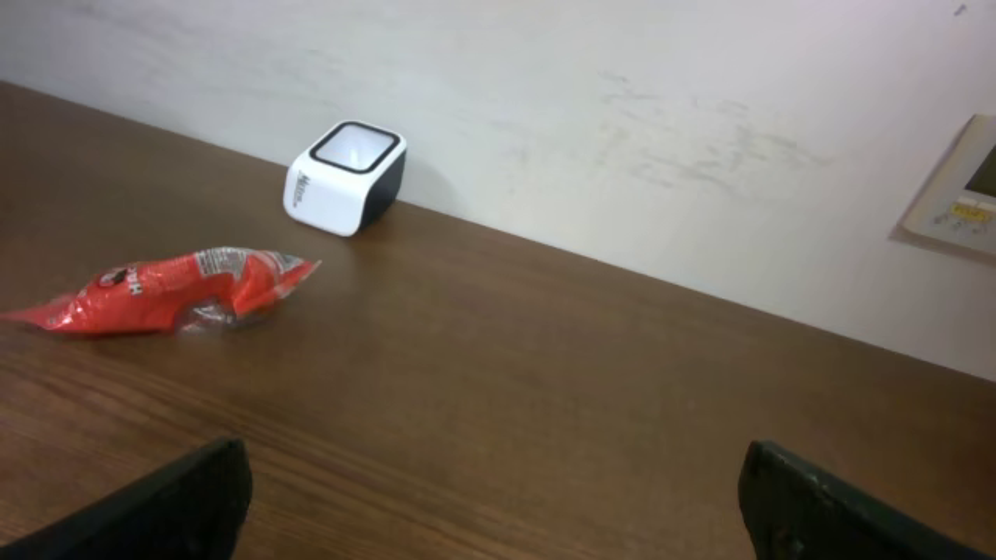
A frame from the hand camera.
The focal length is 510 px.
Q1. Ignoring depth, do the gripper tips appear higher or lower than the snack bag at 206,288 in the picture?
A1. lower

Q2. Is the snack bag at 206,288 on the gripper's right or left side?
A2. left

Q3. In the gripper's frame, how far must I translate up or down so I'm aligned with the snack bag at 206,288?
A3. down by 2.9 inches

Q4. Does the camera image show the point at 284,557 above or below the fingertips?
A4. below

